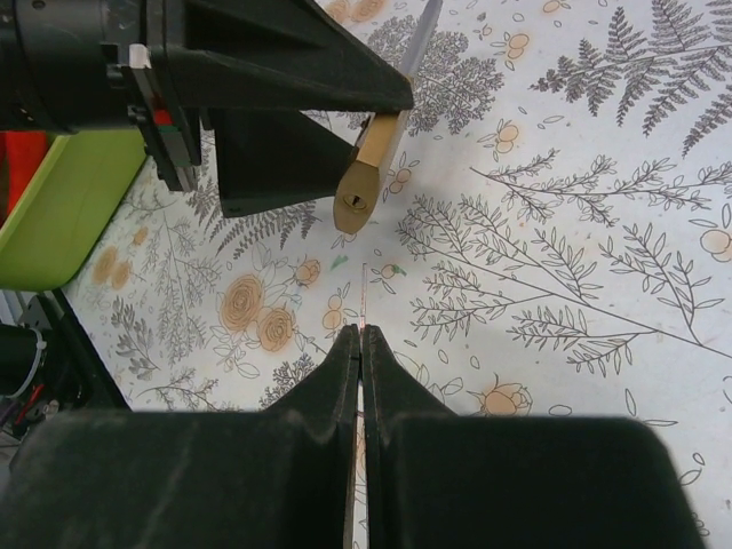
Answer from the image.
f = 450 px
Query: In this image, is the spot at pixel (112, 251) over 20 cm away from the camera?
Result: yes
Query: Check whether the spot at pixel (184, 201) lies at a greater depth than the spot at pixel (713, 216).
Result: yes
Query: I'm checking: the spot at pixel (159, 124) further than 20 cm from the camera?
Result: no
